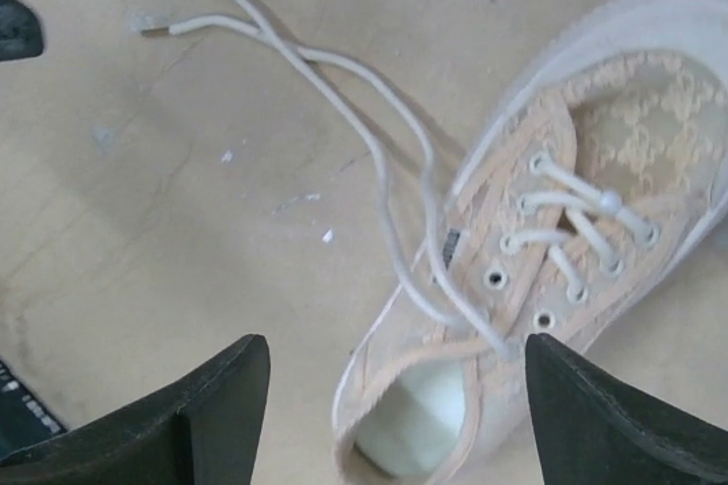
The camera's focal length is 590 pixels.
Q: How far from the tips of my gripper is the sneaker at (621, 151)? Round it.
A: approx 13 centimetres
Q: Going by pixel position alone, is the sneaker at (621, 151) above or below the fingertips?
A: above
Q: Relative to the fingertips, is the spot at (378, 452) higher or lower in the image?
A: lower
